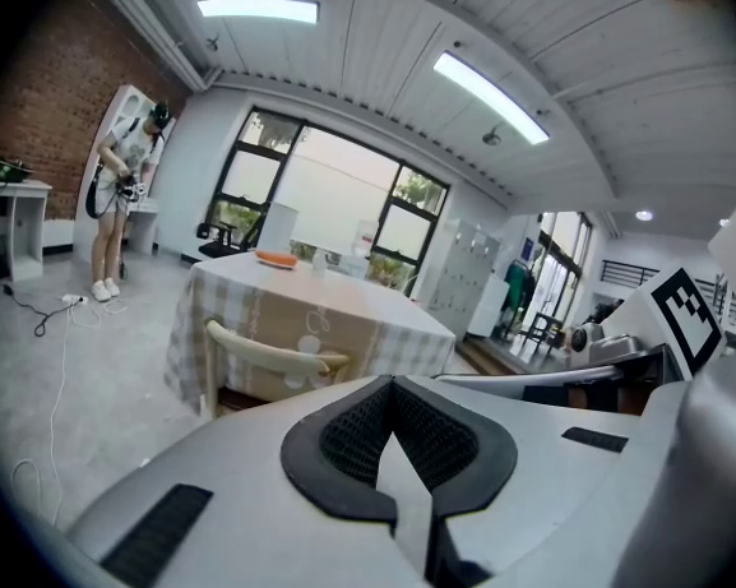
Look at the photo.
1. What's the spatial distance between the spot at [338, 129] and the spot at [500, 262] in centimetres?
348 centimetres
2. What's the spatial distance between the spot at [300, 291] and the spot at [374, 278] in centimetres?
265 centimetres
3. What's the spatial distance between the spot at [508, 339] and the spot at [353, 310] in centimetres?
392 centimetres
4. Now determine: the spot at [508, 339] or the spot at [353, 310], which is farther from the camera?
the spot at [508, 339]
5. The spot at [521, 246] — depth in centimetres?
310 centimetres
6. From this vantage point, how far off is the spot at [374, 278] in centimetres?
315 centimetres
